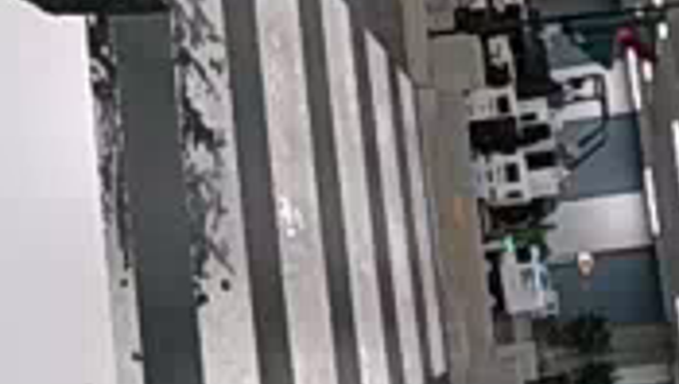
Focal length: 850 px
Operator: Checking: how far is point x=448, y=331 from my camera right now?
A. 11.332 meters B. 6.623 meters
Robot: B.
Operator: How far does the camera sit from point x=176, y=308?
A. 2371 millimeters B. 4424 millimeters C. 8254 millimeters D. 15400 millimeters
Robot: A.
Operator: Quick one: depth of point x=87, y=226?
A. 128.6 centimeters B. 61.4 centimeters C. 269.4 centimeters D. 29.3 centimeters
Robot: B.
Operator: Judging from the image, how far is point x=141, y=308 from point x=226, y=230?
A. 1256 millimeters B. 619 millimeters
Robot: B.
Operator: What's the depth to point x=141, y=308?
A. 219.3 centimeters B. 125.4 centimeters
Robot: A.
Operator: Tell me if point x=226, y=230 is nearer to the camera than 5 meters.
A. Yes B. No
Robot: A.
